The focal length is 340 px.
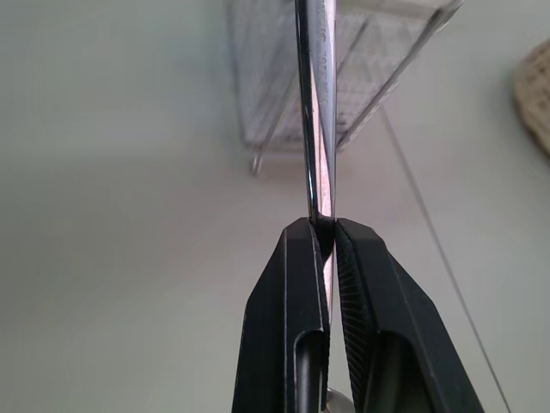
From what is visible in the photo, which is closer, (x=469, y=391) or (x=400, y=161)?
(x=469, y=391)

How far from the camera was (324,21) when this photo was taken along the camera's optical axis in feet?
0.297

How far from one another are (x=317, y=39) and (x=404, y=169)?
0.244 meters

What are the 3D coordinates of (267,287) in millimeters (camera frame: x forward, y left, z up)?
(69, 1, -16)

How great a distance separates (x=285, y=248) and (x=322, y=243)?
0.023m

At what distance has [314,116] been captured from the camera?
9.3 cm

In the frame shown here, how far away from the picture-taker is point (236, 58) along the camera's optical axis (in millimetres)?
298

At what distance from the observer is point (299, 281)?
0.219 feet

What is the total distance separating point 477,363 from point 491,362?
14mm

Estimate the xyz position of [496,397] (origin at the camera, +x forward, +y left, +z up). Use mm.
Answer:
(245, -166, -140)

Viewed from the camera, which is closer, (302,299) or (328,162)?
(302,299)

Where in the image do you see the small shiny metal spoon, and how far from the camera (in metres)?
(315, 113), 0.093 metres

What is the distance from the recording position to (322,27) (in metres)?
0.091

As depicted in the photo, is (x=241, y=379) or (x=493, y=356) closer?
(x=241, y=379)

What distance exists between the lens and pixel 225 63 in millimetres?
301

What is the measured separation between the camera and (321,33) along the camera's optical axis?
91 millimetres

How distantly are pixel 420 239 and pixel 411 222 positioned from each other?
1.6 centimetres

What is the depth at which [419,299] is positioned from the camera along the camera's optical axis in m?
0.065
